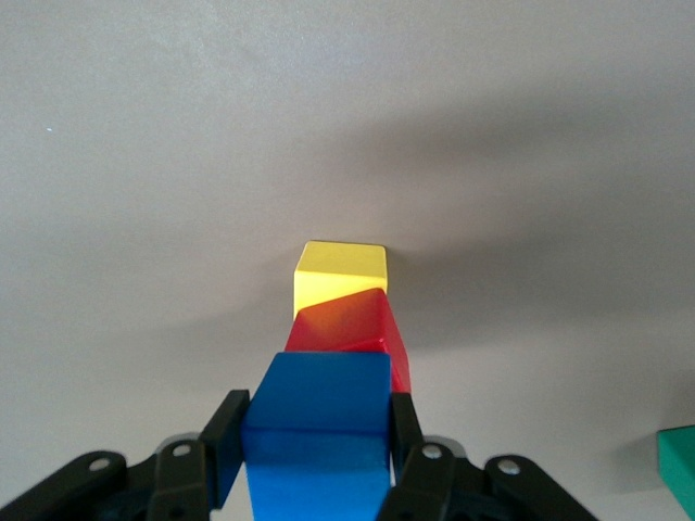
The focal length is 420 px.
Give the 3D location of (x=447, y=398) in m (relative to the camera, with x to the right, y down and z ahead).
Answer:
(0.072, 0.101, 0.308)

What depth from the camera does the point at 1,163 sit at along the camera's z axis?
253 millimetres

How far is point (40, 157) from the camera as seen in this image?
250 mm

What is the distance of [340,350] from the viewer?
18.2cm

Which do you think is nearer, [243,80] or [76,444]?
[243,80]

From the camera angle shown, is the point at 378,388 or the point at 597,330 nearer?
the point at 378,388

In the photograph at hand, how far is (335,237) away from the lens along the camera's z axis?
262 millimetres

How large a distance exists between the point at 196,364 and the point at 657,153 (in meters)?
0.324

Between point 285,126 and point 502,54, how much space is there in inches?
4.79

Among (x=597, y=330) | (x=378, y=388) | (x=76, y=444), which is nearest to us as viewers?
(x=378, y=388)

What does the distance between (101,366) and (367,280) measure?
22.6 centimetres

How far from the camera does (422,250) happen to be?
0.862 ft

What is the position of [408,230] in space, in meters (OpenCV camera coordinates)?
(0.036, -0.019, 0.258)

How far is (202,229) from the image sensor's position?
26.4 centimetres

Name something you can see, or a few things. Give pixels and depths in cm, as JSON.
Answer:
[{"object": "blue block", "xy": [318, 418], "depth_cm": 13.9}, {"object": "red block", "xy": [353, 337], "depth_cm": 18.4}, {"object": "yellow block", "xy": [341, 275], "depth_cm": 21.9}]

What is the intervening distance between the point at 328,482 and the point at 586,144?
0.218 meters

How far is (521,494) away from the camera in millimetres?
96

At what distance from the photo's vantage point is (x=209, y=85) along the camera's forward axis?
0.230 metres
